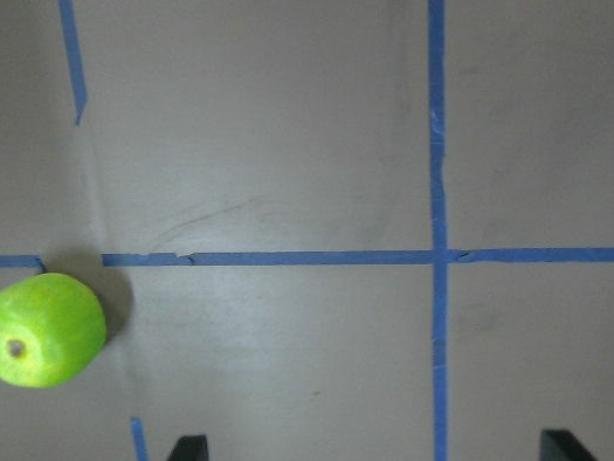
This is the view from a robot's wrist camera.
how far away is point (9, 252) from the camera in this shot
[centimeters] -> It's roughly 42.9 cm from the lens.
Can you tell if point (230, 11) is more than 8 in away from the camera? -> yes
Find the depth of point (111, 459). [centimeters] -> About 46.3 cm.
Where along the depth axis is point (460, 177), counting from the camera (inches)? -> It's 13.9 in away.
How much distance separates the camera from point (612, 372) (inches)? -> 14.5 in from the camera.
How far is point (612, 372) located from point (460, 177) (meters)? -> About 0.176 m, straight-line.
